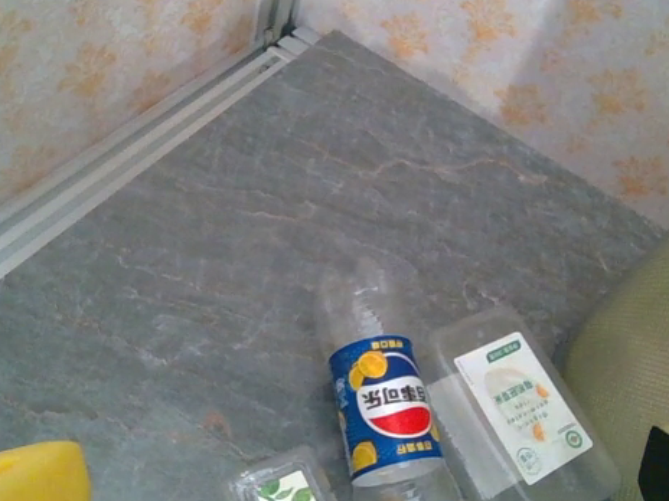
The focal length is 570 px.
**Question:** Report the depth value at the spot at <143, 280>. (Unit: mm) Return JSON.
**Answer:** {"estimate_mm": 403}

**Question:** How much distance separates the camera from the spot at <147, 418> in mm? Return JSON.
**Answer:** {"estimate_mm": 351}

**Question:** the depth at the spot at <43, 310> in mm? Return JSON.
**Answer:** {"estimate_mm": 373}

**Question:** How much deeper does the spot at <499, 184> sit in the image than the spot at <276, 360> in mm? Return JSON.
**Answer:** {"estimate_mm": 164}

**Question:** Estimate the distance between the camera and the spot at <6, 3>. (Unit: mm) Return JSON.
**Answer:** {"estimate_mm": 362}

